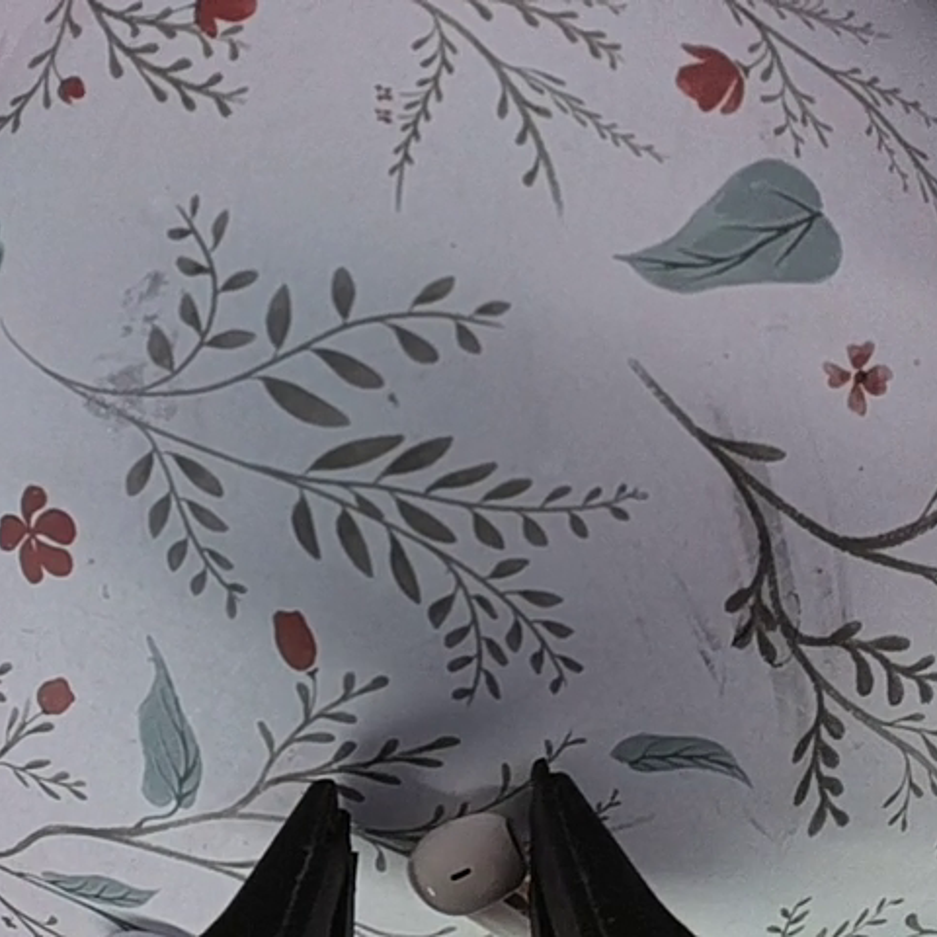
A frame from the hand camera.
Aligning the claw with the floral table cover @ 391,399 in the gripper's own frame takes 7mm to the left and 57mm up.
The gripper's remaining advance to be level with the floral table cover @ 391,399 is 24mm.
